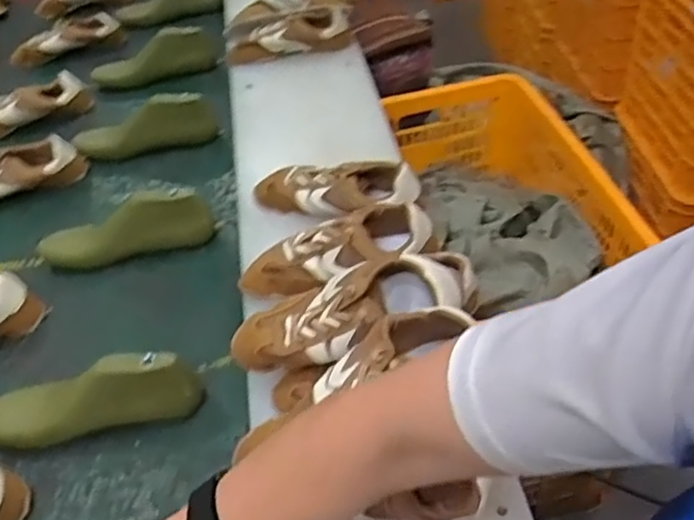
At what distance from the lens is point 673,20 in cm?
148.5

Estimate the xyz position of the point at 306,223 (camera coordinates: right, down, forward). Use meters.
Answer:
(-0.054, -0.048, 0.887)

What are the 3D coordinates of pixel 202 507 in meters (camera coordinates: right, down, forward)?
(-0.091, 0.157, 0.423)

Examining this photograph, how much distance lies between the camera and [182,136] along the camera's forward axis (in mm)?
1186

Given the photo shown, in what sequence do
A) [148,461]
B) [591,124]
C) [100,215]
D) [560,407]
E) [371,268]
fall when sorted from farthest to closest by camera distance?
1. [591,124]
2. [100,215]
3. [148,461]
4. [371,268]
5. [560,407]

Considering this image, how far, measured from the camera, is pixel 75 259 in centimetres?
93.1

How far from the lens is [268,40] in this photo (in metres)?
1.232

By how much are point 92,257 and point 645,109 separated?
3.924 ft

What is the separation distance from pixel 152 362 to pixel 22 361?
218mm

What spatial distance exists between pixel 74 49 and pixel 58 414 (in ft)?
3.268

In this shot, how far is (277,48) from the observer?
1.239 metres

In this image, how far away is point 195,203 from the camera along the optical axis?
0.919 metres

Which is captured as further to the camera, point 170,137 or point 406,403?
point 170,137

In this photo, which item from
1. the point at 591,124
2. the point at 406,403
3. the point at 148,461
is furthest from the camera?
the point at 591,124

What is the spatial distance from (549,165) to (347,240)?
35.27 inches

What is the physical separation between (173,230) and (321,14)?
0.569 m

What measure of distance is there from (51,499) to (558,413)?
0.613m

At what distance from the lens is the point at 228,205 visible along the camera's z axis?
3.411 feet

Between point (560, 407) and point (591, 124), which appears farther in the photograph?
point (591, 124)

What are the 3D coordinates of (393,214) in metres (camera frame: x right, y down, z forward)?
(0.057, -0.056, 0.828)

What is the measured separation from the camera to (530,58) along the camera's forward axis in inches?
95.49

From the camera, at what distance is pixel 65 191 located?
3.759 ft
